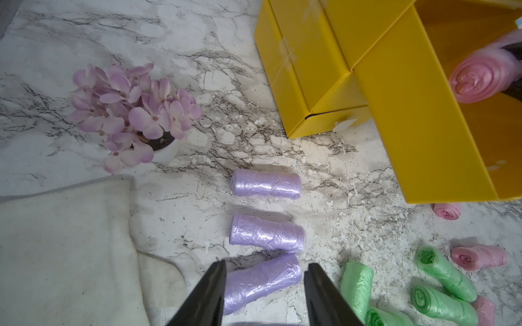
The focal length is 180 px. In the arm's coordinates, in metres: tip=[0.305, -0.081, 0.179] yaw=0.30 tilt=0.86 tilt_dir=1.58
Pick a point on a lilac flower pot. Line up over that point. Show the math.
Lilac flower pot: pixel (133, 110)
Spot straight below the gripper: (224, 248)
Error right in the picture ≈ -0.096 m
Error up in the picture ≈ 0.107 m
Picture right, in the arm's axes = (cos(yaw), sin(yaw)) = (cos(0.30), sin(0.30)) = (0.955, 0.296)
Picture up, in the arm's axes = (-sin(yaw), cos(yaw)) = (-0.296, 0.955)
Move = error right × picture right + error up × picture up = -0.096 × (0.955, 0.296) + 0.107 × (-0.296, 0.955) = (-0.123, 0.074) m
Goal = tip + move = (0.305, -0.081) + (-0.123, 0.074) = (0.182, -0.007) m
Distance to move = √((-0.123)² + 0.074²) = 0.144 m
Already lined up (within 0.02 m)? 0.144 ≥ 0.02, so no
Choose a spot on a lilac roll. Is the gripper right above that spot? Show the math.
Lilac roll: pixel (263, 282)
Spot straight below the gripper: (224, 248)
Error right in the picture ≈ 0.044 m
Error up in the picture ≈ -0.034 m
Picture right, in the arm's axes = (cos(yaw), sin(yaw)) = (cos(0.30), sin(0.30)) = (0.955, 0.296)
Picture up, in the arm's axes = (-sin(yaw), cos(yaw)) = (-0.296, 0.955)
Move = error right × picture right + error up × picture up = 0.044 × (0.955, 0.296) + (-0.034) × (-0.296, 0.955) = (0.052, -0.019) m
Goal = tip + move = (0.305, -0.081) + (0.052, -0.019) = (0.357, -0.100) m
Distance to move = √(0.052² + (-0.019)²) = 0.055 m
Lined up (within 0.02 m)? 0.055 ≥ 0.02, so no
